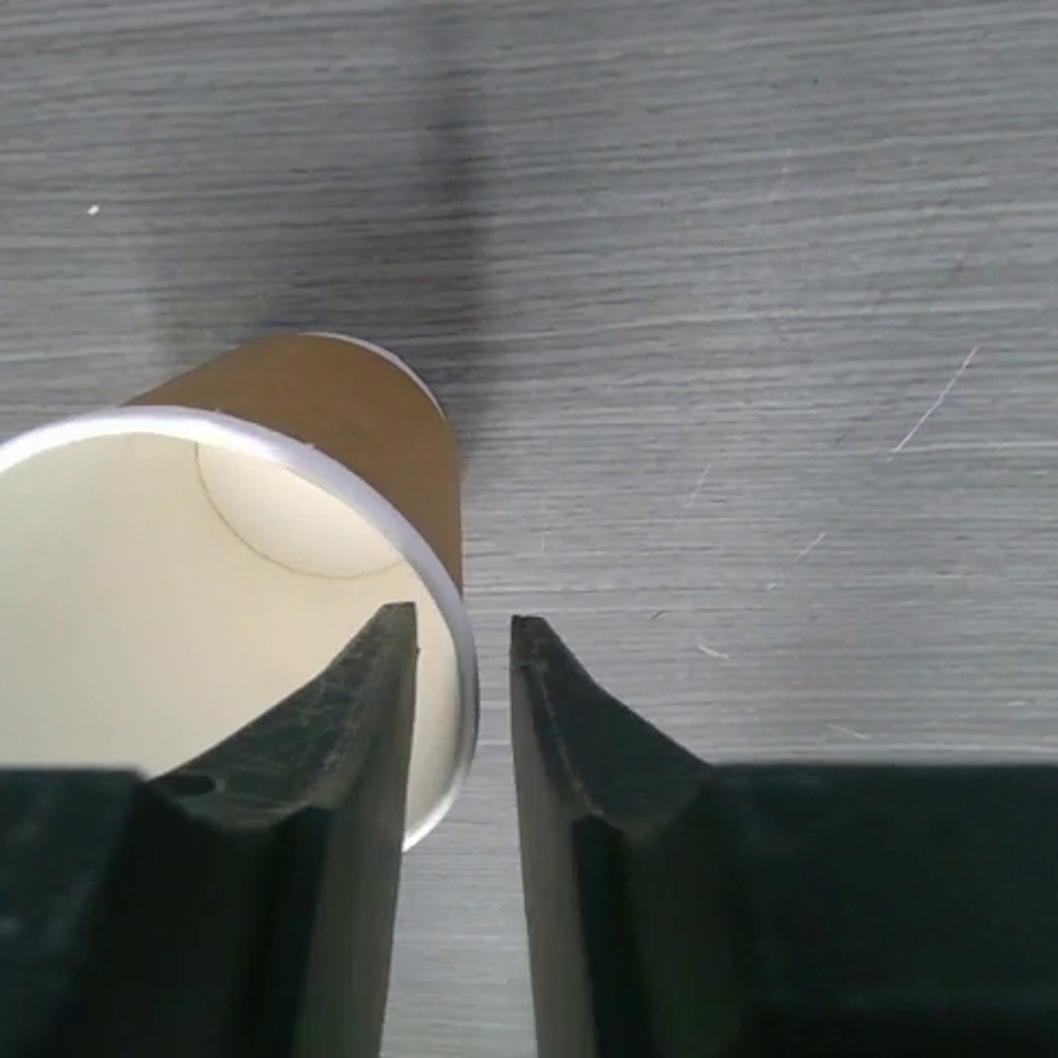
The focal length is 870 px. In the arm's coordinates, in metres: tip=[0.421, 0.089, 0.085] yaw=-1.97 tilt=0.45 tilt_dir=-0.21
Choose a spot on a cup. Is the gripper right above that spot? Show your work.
Cup: pixel (155, 563)
Spot straight below the gripper: (458, 632)
Offset right in the image ≈ -0.069 m
Offset up in the image ≈ -0.005 m (measured parallel to the ground, though from here the point appears above the landing spot)
Image right, in the arm's axes = (cos(yaw), sin(yaw)) = (cos(-1.97), sin(-1.97)) = (-0.389, -0.921)
Image up, in the arm's axes = (-sin(yaw), cos(yaw)) = (0.921, -0.389)
Move = offset right × image right + offset up × image up = -0.069 × (-0.389, -0.921) + (-0.005) × (0.921, -0.389) = (0.022, 0.065) m
Goal = tip + move = (0.421, 0.089) + (0.022, 0.065) = (0.443, 0.154) m
Length of the move = √(0.022² + 0.065²) = 0.069 m
Lined up (within 0.02 m)? 0.069 ≥ 0.02, so no
